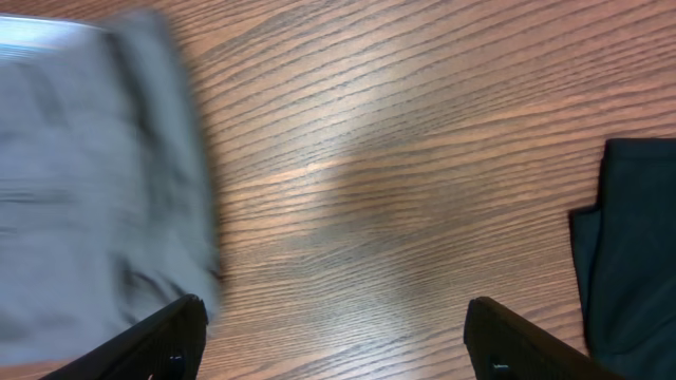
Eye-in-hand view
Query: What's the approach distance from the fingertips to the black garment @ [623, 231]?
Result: Around 0.153 m forward.
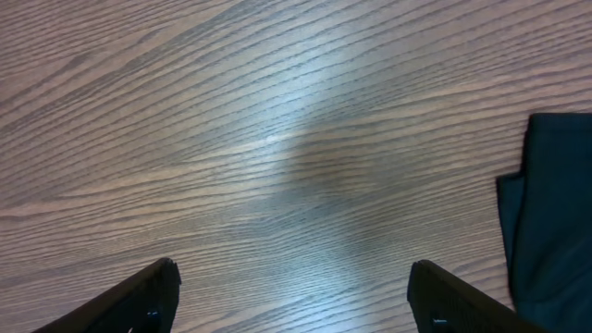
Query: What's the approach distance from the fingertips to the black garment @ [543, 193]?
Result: Around 0.156 m forward.
